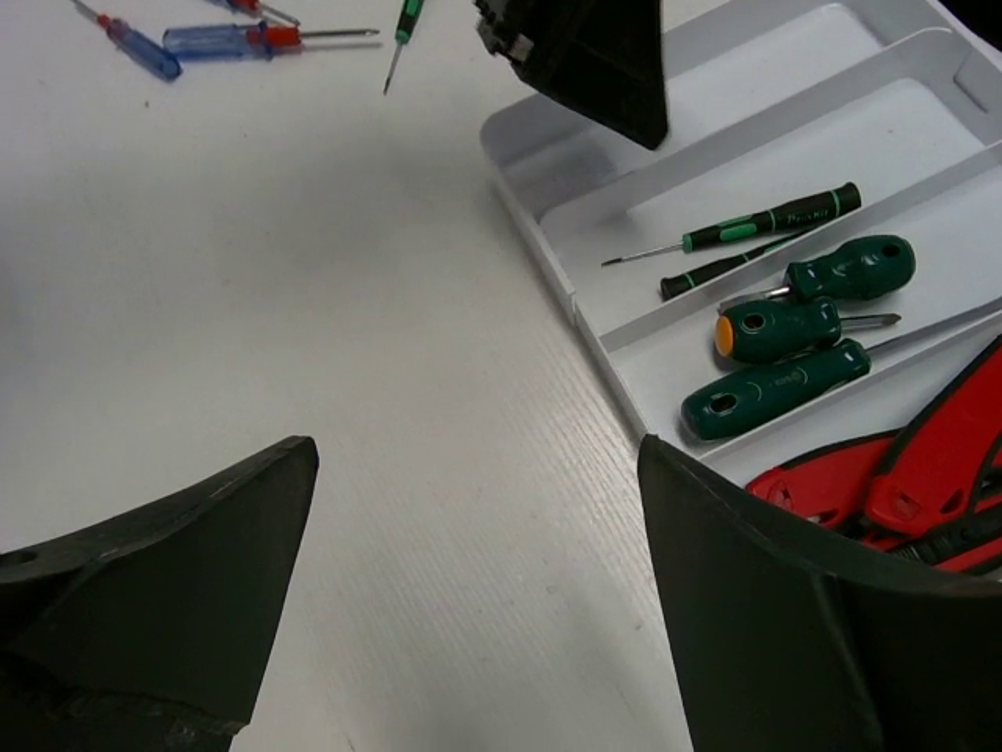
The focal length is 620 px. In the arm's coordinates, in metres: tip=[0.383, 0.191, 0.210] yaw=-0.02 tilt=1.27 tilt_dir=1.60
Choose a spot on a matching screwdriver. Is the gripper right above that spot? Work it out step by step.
Matching screwdriver: pixel (760, 332)
Spot straight below the gripper: (543, 547)
Offset right in the image: about 0.115 m
Offset up in the image: about 0.099 m
Image right, in the arm's axes = (cos(yaw), sin(yaw)) = (cos(-0.02), sin(-0.02)) = (1.000, -0.020)
Image up, in the arm's axes = (-sin(yaw), cos(yaw)) = (0.020, 1.000)
Move = offset right * image right + offset up * image up = 0.115 * (1.000, -0.020) + 0.099 * (0.020, 1.000) = (0.117, 0.097) m
New position = tip + move = (0.383, 0.191) + (0.117, 0.097) = (0.500, 0.288) m
Length of the move = sqrt(0.117^2 + 0.097^2) = 0.152 m
Lined up (within 0.02 m)? 0.152 >= 0.02, so no
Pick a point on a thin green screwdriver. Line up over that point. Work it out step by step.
Thin green screwdriver: pixel (404, 38)
Spot straight below the gripper: (543, 547)
Offset right in the image: about -0.099 m
Offset up in the image: about 0.375 m
Image right, in the arm's axes = (cos(yaw), sin(yaw)) = (cos(-0.02), sin(-0.02)) = (1.000, -0.020)
Image up, in the arm's axes = (-sin(yaw), cos(yaw)) = (0.020, 1.000)
Move = offset right * image right + offset up * image up = -0.099 * (1.000, -0.020) + 0.375 * (0.020, 1.000) = (-0.091, 0.377) m
New position = tip + move = (0.383, 0.191) + (-0.091, 0.377) = (0.292, 0.568) m
Length of the move = sqrt((-0.091)^2 + 0.377^2) = 0.388 m
Lined up to begin with (within 0.02 m)? 0.388 >= 0.02, so no
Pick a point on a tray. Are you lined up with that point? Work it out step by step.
Tray: pixel (802, 97)
Spot straight below the gripper: (543, 547)
Offset right in the image: about 0.161 m
Offset up in the image: about 0.252 m
Image right, in the arm's axes = (cos(yaw), sin(yaw)) = (cos(-0.02), sin(-0.02)) = (1.000, -0.020)
Image up, in the arm's axes = (-sin(yaw), cos(yaw)) = (0.020, 1.000)
Move = offset right * image right + offset up * image up = 0.161 * (1.000, -0.020) + 0.252 * (0.020, 1.000) = (0.166, 0.249) m
New position = tip + move = (0.383, 0.191) + (0.166, 0.249) = (0.549, 0.440) m
Length of the move = sqrt(0.166^2 + 0.249^2) = 0.299 m
Lined up (within 0.02 m)? 0.299 >= 0.02, so no
